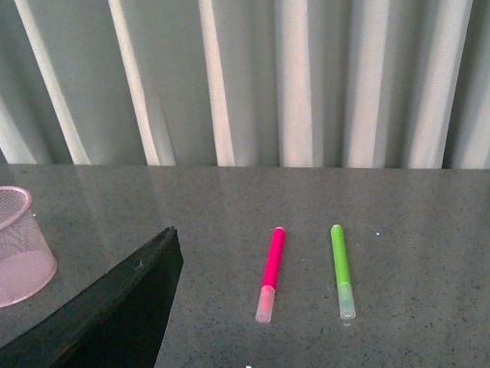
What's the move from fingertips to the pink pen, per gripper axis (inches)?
2 left, 10 down, 9 forward
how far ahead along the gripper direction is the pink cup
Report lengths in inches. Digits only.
8
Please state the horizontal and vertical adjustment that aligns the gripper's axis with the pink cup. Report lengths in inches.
12 left, 8 down
